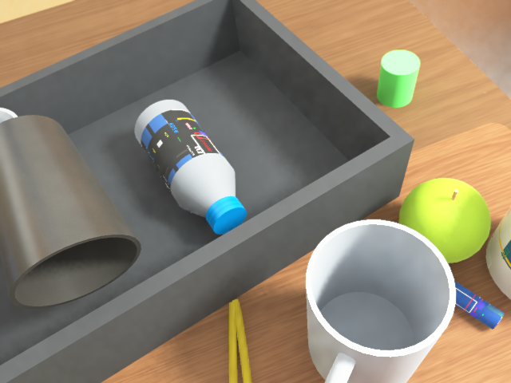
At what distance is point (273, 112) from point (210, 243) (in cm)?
20.1

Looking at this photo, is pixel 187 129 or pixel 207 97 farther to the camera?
pixel 207 97

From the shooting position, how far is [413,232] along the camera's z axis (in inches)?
10.35

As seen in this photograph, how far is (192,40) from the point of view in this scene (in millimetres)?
480

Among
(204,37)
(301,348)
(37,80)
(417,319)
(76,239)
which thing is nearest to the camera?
(76,239)

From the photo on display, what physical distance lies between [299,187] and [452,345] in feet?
0.562

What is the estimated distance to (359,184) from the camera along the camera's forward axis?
342mm

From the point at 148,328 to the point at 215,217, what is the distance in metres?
0.094

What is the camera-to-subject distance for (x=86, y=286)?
1.088ft

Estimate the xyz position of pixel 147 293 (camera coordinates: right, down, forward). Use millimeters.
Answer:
(-68, 64, 292)

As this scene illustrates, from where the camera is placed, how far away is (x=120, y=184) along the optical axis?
435 millimetres

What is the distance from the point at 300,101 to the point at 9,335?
320mm

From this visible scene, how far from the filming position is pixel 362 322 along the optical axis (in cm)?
33.9

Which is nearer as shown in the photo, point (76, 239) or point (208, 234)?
point (76, 239)

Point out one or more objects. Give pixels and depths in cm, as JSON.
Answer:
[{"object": "cup", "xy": [56, 219], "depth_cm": 27.3}, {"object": "bottle", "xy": [190, 164], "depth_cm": 37.0}]

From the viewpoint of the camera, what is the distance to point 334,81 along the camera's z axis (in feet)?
1.246

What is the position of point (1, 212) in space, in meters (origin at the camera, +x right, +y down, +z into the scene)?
(-0.155, 0.013, 0.285)

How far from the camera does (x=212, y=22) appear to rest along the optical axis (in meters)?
0.479
